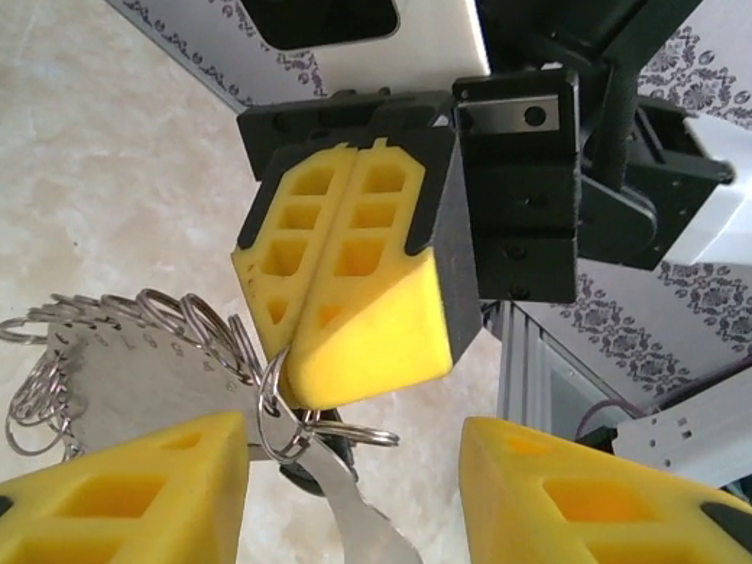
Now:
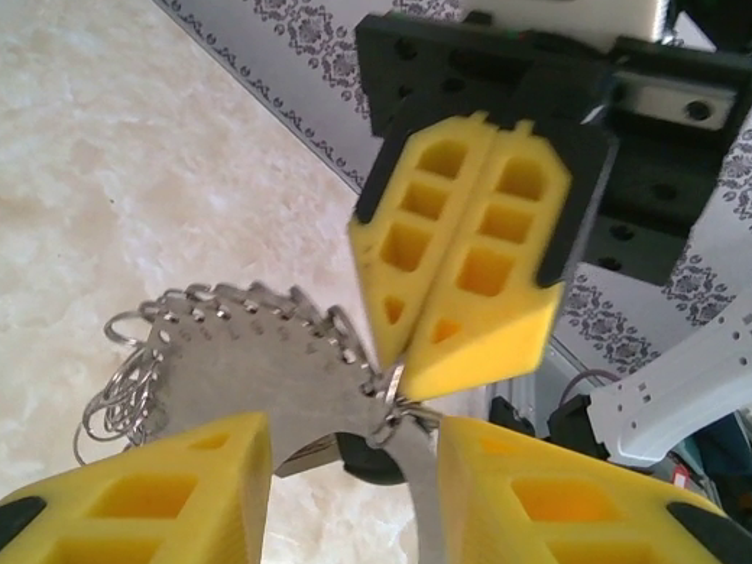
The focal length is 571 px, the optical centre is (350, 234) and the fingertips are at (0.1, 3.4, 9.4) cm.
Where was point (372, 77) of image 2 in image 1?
[255, 145]
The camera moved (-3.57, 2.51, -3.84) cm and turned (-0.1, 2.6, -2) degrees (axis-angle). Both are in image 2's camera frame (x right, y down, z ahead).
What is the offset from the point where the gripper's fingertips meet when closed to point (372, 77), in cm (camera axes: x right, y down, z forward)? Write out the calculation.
In image 1: (255, 145)
Lens distortion: small
Without the rotation = (255, 145) rotated by (0.1, -2.6, 2) degrees = (231, 139)
Shift in x = 231 - 372 = -141 px
Pixels from centre = 231 - 350 = -119 px
Depth = (focal length × move right - pixels from centre × move ahead) / shift = (571 × (-3.57) - (-119) × (-3.84)) / (-141) = (-2038.47 - 456.96) / (-141) = -2495.43 / (-141) = 17.7 cm
Right of the camera = (x - centre x) × depth / focal length = (372 - 350) × 17.7 / 571 = 0.7 cm
Down from the camera = (y - centre y) × depth / focal length = (77 - 234) × 17.7 / 571 = -4.9 cm
Offset = (right, down, depth) - fingertips = (0.7, -4.9, 17.7) - (0.1, 3.4, 9.4) = (0.6, -8.3, 8.3) cm
Would closing now pinch that exact spot? no
